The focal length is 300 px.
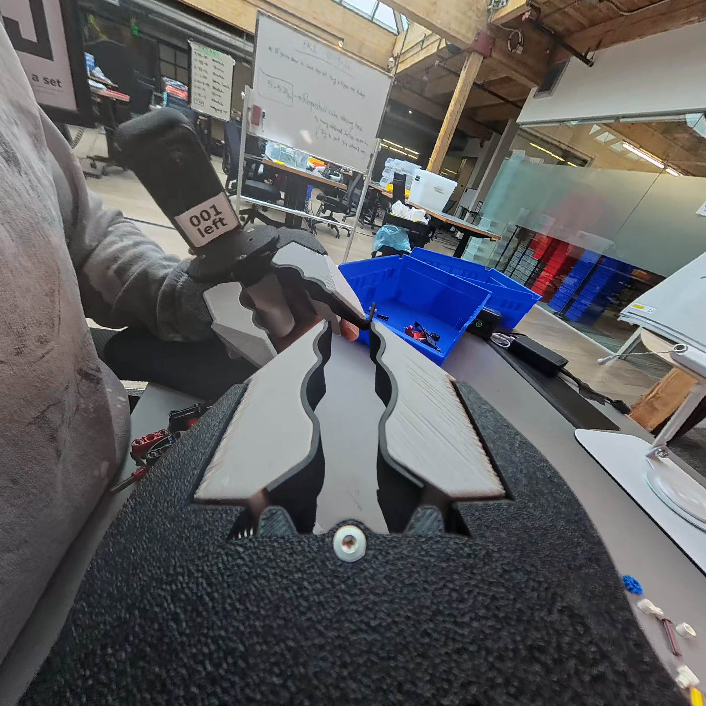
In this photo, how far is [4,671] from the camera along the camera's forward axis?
13.4 cm

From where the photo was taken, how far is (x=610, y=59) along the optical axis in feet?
12.81

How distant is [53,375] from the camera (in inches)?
6.02

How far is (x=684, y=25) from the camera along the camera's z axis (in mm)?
3217

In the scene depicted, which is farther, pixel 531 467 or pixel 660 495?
pixel 660 495

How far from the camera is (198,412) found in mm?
244

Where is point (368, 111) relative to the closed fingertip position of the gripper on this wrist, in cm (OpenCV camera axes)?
(11.2, -171.3, 196.7)

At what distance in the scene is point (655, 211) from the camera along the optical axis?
10.897 ft

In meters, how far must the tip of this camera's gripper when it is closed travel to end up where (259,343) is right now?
0.05

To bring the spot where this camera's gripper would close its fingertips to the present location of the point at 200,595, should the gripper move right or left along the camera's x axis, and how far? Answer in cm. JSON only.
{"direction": "left", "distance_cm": 2.3}

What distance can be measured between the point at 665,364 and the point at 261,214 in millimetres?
5181

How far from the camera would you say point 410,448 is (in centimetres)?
7.4

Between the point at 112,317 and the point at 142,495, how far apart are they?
1.051 ft

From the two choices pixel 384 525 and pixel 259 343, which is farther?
pixel 384 525

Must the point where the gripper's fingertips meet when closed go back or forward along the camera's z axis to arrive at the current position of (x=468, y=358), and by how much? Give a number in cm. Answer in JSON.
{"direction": "forward", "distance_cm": 40.7}

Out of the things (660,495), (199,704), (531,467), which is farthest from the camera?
(660,495)

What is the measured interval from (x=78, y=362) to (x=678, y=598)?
50.9 cm

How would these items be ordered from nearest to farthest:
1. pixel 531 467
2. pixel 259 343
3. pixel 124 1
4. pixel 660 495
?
pixel 531 467
pixel 259 343
pixel 660 495
pixel 124 1

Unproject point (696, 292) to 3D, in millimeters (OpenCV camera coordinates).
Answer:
(447, -78, 385)

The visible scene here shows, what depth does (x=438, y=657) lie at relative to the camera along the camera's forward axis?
1.57 inches

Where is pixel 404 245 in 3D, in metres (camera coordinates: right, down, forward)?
(0.459, -0.953, 2.634)

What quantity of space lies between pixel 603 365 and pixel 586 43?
15.489ft

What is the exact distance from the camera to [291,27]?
179.5 centimetres

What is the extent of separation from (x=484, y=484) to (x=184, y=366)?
0.31 meters

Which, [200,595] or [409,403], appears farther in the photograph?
[409,403]

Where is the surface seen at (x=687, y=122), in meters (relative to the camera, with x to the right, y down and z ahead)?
(3.571, -2.454, 3.160)

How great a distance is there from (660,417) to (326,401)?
2711 mm
